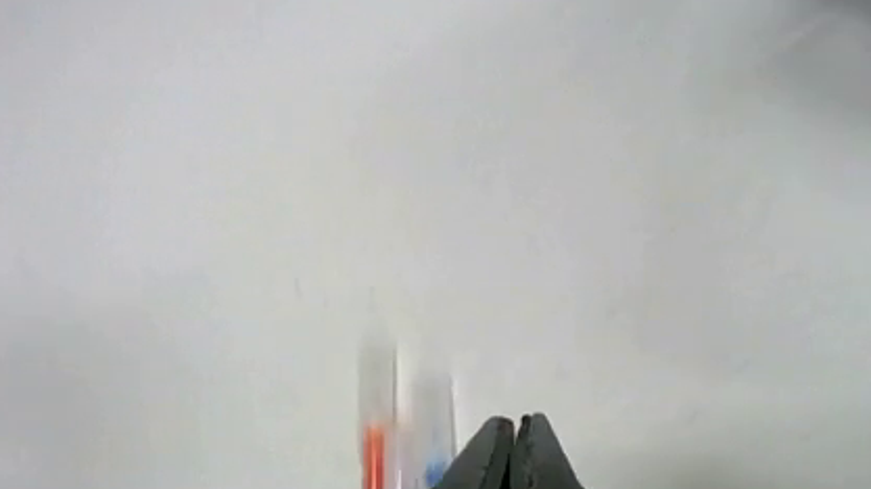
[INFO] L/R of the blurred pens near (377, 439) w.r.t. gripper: left
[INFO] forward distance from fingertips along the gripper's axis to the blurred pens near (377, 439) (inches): 3.1
